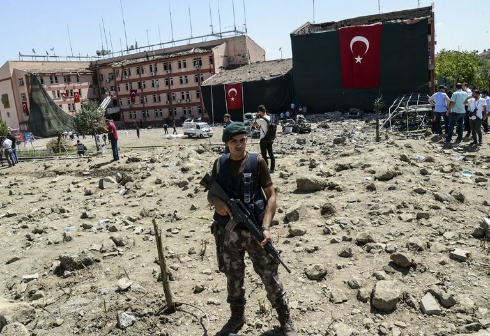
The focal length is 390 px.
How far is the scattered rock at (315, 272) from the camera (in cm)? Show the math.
Opposite edges: (304, 272), (327, 272)
Real size ≈ 25.0 cm
Apparent size = 327 - 304 = 23 px
Distance = focal length * real size / apparent size = 390 * 25.0 / 23 = 423.9 cm
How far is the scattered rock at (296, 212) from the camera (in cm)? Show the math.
Opposite edges: (285, 219), (305, 206)
Real size ≈ 36.9 cm
Apparent size = sqrt((305 - 285)^2 + (219 - 206)^2) = 24 px
Distance = focal length * real size / apparent size = 390 * 36.9 / 24 = 599.6 cm
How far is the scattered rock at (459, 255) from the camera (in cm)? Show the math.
Opposite edges: (449, 252), (468, 257)
Real size ≈ 21.2 cm
Apparent size = sqrt((468 - 449)^2 + (257 - 252)^2) = 20 px
Distance = focal length * real size / apparent size = 390 * 21.2 / 20 = 413.4 cm
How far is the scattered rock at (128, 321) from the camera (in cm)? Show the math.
Opposite edges: (116, 318), (138, 318)
Real size ≈ 21.0 cm
Apparent size = 138 - 116 = 22 px
Distance = focal length * real size / apparent size = 390 * 21.0 / 22 = 372.3 cm
